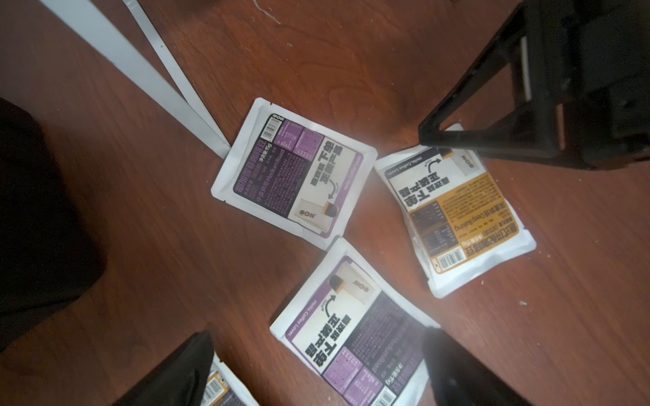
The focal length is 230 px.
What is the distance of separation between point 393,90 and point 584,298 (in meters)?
0.24

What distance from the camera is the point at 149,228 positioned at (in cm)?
21.0

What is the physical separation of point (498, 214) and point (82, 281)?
0.35 metres

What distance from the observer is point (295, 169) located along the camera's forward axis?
206 millimetres

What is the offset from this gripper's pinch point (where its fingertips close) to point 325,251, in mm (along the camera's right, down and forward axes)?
(4, -15, 107)

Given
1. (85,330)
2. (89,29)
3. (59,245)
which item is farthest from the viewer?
(85,330)

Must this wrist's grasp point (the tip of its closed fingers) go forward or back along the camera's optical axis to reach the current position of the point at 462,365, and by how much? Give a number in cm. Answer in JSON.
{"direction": "back", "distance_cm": 2.3}

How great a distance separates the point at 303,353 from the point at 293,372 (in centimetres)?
2.3

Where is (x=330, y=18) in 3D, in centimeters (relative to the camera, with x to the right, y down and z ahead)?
(1.1, -18.8, 24.0)

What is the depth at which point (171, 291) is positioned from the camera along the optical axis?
0.20m

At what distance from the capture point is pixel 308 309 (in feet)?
0.62

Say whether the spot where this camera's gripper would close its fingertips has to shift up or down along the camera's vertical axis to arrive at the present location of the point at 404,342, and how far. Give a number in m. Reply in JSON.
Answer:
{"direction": "down", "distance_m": 0.050}

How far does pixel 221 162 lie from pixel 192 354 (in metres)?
0.18

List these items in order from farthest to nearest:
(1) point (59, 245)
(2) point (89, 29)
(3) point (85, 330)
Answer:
(3) point (85, 330), (1) point (59, 245), (2) point (89, 29)

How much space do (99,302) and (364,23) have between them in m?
0.36

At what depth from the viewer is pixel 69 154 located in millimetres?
221

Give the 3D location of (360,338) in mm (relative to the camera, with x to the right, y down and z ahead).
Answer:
(32, 97, 181)

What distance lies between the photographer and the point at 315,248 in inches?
8.01

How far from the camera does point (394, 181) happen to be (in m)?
0.21

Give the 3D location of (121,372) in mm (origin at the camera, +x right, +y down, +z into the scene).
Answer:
(-168, 130, 192)

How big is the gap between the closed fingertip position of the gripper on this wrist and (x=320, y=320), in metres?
0.10

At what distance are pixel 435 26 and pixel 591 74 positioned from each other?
18.3 cm

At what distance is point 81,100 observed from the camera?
230mm

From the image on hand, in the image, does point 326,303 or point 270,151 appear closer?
point 326,303

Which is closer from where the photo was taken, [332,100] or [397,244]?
[397,244]

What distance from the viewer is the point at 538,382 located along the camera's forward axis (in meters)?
0.18
